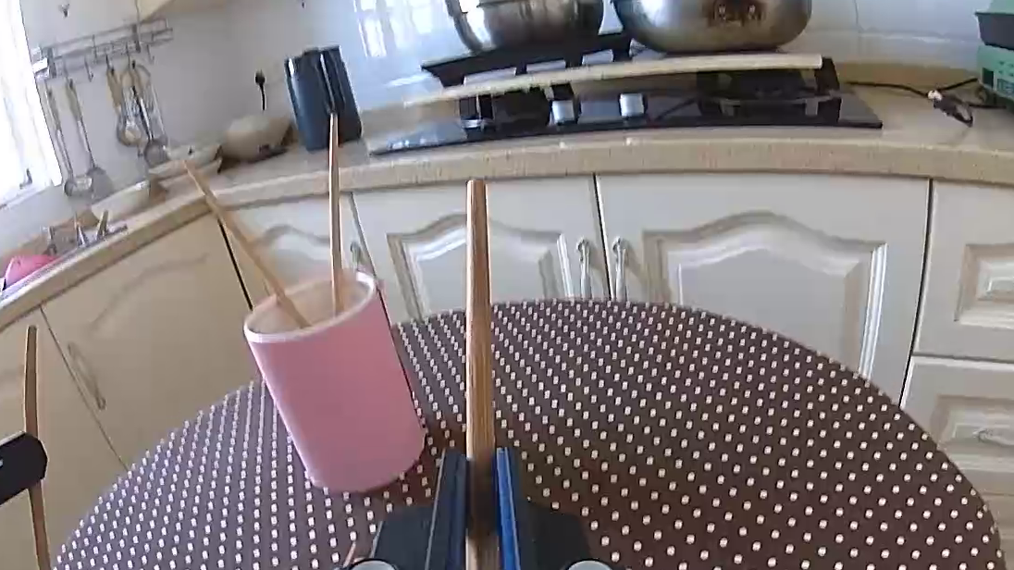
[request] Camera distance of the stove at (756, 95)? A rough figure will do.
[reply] Depth: 75cm.
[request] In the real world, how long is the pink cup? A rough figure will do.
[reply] I'd say 14cm.
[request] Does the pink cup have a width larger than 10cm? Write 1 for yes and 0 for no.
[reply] 0
